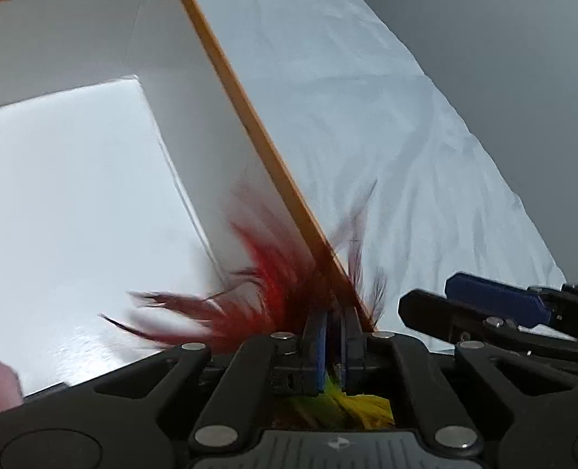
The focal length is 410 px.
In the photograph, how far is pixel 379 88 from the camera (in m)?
0.452

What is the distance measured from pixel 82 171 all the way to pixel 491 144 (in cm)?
126.2

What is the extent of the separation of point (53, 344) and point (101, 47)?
18.6 centimetres

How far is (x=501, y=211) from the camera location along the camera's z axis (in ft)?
1.469

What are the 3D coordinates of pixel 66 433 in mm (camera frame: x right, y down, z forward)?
(-40, 34, 57)

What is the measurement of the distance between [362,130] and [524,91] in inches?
38.59

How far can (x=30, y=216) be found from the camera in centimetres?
20.0

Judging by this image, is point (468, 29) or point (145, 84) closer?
point (145, 84)

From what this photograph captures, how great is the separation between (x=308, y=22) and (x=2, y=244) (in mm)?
429

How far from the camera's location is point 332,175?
0.339 m

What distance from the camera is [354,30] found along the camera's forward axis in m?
0.513

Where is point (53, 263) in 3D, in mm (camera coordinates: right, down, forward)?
(-129, 17, 196)

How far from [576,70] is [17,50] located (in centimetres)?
128.9

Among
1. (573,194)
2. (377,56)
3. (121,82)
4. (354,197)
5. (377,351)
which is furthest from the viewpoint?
(573,194)

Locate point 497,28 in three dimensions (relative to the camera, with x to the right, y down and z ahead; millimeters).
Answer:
(638, -650, 1032)

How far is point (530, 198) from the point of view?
113.8 cm

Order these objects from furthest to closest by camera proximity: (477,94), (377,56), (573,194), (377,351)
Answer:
(477,94) > (573,194) > (377,56) > (377,351)

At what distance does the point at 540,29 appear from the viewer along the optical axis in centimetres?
94.0

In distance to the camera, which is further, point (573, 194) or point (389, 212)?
point (573, 194)

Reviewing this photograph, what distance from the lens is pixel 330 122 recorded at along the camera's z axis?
376 millimetres

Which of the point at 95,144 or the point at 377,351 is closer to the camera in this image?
the point at 377,351

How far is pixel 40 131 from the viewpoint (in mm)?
222

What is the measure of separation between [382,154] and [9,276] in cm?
33.3
